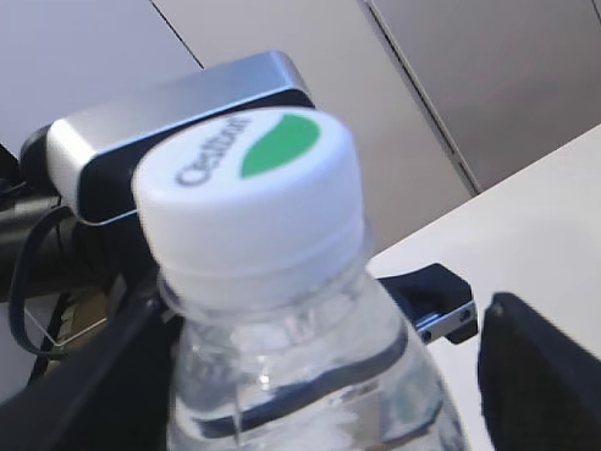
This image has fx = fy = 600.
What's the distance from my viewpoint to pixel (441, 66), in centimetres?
118.9 centimetres

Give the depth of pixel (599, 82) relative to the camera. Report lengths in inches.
51.3 inches

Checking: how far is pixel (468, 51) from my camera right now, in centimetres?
118.9 centimetres

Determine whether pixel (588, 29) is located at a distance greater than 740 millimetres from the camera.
Yep

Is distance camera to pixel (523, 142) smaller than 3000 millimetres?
Yep

